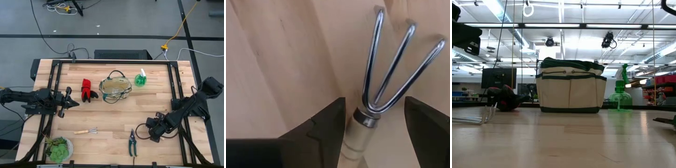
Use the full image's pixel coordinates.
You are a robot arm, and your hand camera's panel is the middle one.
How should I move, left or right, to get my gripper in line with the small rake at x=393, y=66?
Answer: Pretty sure it's right.
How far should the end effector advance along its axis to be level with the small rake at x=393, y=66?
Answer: 0.8 cm forward.
